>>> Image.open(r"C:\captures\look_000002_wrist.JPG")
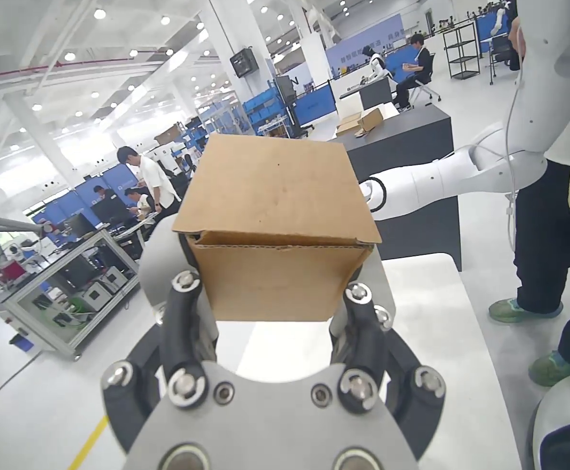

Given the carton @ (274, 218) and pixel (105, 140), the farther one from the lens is pixel (105, 140).
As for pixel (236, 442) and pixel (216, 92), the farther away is pixel (216, 92).
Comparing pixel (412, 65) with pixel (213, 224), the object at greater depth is pixel (412, 65).
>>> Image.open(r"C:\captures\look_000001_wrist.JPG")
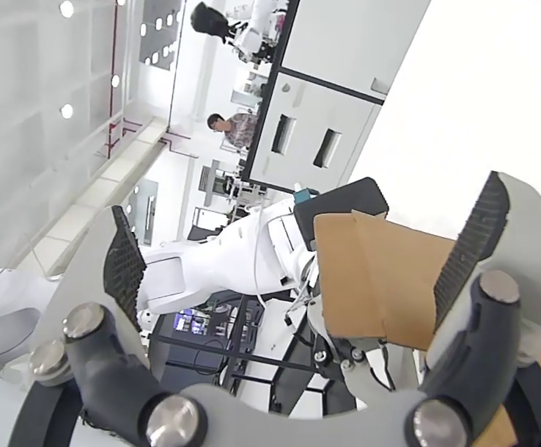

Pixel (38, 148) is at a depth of 5.8 m.
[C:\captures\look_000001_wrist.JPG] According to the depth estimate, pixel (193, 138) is 6.9 m from the camera.
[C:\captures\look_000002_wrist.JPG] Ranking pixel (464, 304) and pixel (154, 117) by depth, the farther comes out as pixel (154, 117).
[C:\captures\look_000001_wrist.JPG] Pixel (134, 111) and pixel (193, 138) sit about 1.2 m from each other.
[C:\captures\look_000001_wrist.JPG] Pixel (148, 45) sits 6.5 m from the camera.
